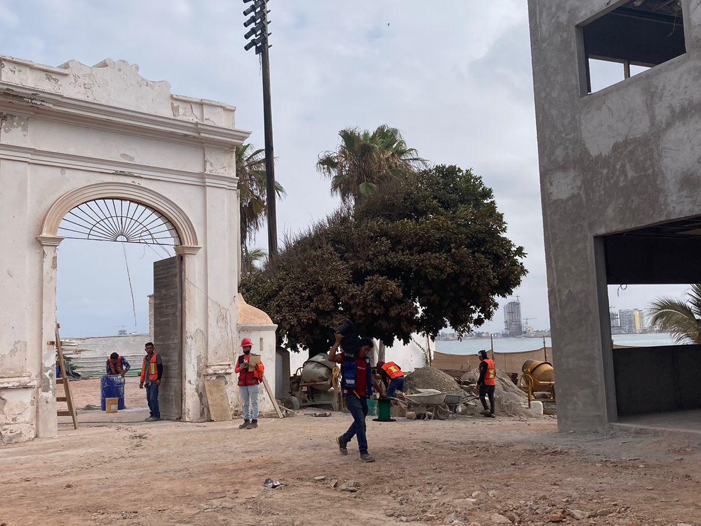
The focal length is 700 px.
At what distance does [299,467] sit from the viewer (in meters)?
8.73

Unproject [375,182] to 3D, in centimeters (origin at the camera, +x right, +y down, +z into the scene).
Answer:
(99, -317, 2785)

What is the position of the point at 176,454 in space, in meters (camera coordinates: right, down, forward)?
(-2.56, 2.82, 10.27)

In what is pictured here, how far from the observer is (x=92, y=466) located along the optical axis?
9.42 m

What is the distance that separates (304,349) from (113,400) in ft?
19.0

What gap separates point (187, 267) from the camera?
1490 cm

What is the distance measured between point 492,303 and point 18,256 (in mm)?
13578

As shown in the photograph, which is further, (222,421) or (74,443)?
(222,421)

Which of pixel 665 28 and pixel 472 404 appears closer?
pixel 665 28

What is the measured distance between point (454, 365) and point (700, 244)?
59.2 ft

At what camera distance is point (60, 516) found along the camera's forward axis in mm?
6413

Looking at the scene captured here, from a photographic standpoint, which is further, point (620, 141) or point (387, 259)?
point (387, 259)

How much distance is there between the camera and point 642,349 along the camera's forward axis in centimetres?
1241

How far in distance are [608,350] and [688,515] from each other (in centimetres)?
510

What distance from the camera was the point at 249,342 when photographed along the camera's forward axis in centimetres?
1335

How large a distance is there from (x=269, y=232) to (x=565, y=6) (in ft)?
48.4

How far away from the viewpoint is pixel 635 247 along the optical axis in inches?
519

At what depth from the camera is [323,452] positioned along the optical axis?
10.0 meters

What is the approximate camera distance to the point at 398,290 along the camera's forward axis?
19.6 m

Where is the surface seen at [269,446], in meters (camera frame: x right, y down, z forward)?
(-1.26, 2.83, 10.79)

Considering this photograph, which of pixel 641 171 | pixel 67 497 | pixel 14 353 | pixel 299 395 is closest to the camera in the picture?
pixel 67 497

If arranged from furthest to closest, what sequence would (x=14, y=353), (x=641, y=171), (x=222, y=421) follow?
(x=222, y=421), (x=14, y=353), (x=641, y=171)

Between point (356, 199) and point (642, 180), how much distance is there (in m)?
17.3
